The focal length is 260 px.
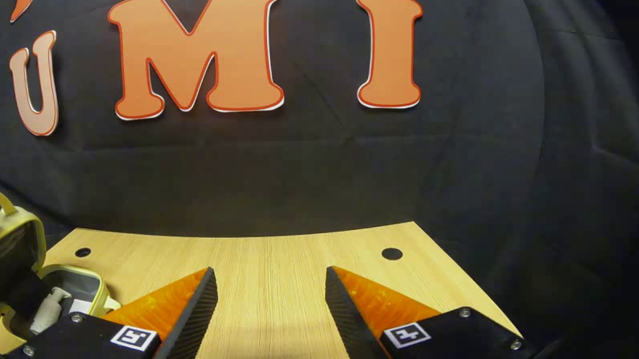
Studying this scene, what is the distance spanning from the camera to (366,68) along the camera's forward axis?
1.433 ft

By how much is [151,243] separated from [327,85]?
60.4 cm

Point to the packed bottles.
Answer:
(49, 308)

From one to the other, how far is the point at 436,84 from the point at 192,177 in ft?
1.876

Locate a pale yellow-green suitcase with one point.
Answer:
(15, 266)

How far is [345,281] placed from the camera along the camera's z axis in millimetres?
132

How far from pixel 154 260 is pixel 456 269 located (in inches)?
28.01

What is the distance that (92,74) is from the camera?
12.49 inches

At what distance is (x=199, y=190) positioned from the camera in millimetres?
513

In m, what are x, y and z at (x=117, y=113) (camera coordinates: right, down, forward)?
(-0.392, -0.146, 0.375)

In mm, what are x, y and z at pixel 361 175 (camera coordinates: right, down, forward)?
(93, -8, 567)

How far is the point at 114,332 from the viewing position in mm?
53

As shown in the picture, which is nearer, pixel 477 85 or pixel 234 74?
pixel 234 74

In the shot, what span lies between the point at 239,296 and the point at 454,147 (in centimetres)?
61.2

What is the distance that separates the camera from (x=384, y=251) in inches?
23.38

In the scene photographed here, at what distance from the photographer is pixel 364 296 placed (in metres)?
0.117

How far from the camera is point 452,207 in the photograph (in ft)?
2.265

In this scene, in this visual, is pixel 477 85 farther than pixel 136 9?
Yes

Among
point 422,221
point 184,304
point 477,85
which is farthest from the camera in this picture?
point 422,221
